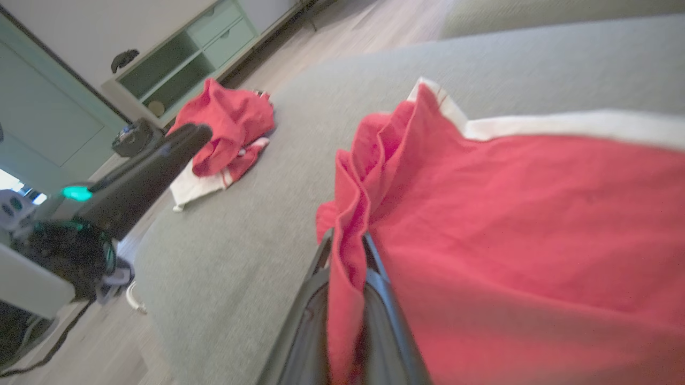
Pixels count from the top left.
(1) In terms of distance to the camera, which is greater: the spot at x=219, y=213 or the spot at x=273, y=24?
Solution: The spot at x=273, y=24.
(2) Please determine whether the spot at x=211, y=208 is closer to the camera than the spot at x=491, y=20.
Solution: Yep.
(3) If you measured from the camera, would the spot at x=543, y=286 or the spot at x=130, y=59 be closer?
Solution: The spot at x=543, y=286.
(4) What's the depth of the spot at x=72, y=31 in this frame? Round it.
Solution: 147 centimeters.
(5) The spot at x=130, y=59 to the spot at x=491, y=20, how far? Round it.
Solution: 201 centimeters.
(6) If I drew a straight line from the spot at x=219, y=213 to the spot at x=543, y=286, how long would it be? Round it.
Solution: 31 centimeters.
